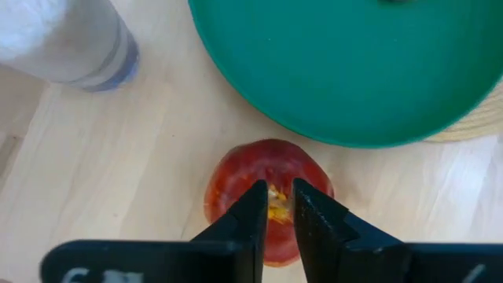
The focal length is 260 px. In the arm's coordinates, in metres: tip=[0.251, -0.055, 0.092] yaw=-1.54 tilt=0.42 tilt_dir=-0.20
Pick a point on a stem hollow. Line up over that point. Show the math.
Stem hollow: at (277, 211)
Going straight down, the gripper lands at: (252, 174)
Error right in the image ≈ 0.006 m
Error up in the image ≈ -0.015 m
Image right, in the arm's axes = (cos(yaw), sin(yaw)) = (cos(-1.54), sin(-1.54)) = (0.031, -1.000)
Image up, in the arm's axes = (-sin(yaw), cos(yaw)) = (1.000, 0.031)
Move = error right * image right + error up * image up = 0.006 * (0.031, -1.000) + (-0.015) * (1.000, 0.031) = (-0.015, -0.006) m
Goal = tip + move = (0.251, -0.055) + (-0.015, -0.006) = (0.236, -0.061) m
Length of the move = sqrt((-0.015)^2 + (-0.006)^2) = 0.016 m
Lined up to begin with (within 0.02 m)? 0.016 < 0.02, so yes
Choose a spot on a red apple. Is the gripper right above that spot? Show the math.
Red apple: at (280, 167)
Going straight down, the gripper lands at: (252, 174)
Error right in the image ≈ 0.008 m
Error up in the image ≈ 0.009 m
Image right, in the arm's axes = (cos(yaw), sin(yaw)) = (cos(-1.54), sin(-1.54)) = (0.031, -1.000)
Image up, in the arm's axes = (-sin(yaw), cos(yaw)) = (1.000, 0.031)
Move = error right * image right + error up * image up = 0.008 * (0.031, -1.000) + 0.009 * (1.000, 0.031) = (0.009, -0.008) m
Goal = tip + move = (0.251, -0.055) + (0.009, -0.008) = (0.260, -0.063) m
Length of the move = sqrt(0.009^2 + (-0.008)^2) = 0.012 m
Lined up (within 0.02 m)? 0.012 < 0.02, so yes
